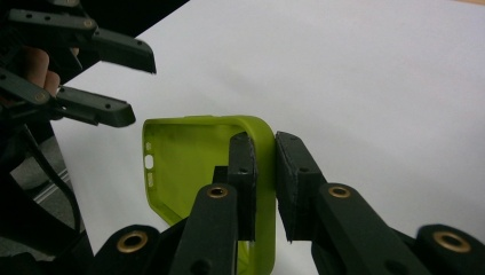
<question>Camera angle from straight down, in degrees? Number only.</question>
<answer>39</answer>
